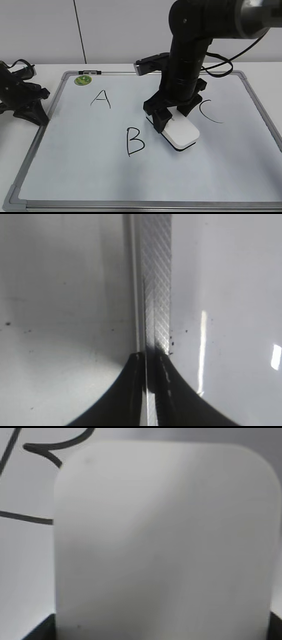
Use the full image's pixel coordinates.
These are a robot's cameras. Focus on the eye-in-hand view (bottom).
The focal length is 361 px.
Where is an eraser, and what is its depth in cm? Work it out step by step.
Pixel: (168, 542)
Opposite edges: (55, 595), (270, 595)
Apparent size = 270 - 55 = 215 px
True size: about 6.1 cm
Distance from the camera = focal length * true size / apparent size = 361 * 6.1 / 215 = 10.2 cm
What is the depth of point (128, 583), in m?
0.102
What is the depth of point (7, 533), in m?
0.206
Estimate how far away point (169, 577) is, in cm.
10.2
